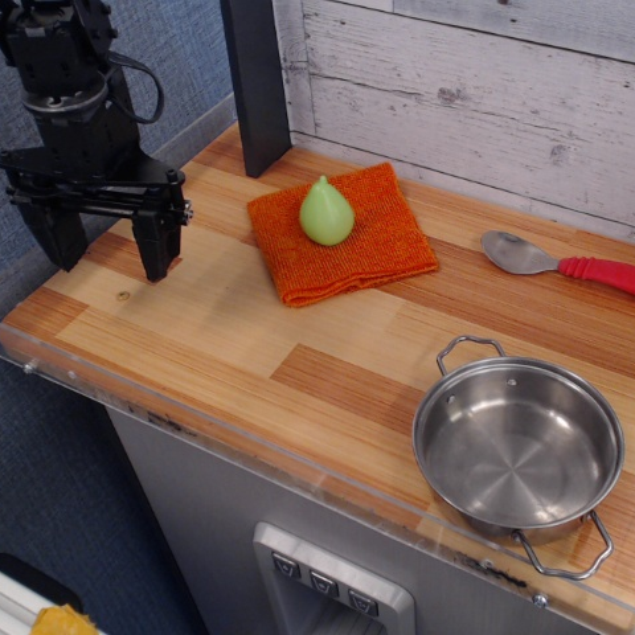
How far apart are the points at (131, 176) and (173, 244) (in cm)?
5.7
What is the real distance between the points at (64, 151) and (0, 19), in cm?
6.4
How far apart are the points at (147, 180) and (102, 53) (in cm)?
6.4
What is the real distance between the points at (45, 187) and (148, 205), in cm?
6.3
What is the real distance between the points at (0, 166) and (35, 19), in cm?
9.1
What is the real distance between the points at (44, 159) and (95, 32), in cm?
8.5
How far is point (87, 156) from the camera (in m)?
0.40
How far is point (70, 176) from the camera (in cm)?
40.9
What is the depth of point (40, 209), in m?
0.42
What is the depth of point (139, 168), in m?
0.42
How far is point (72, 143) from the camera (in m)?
0.39
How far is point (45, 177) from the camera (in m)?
0.41
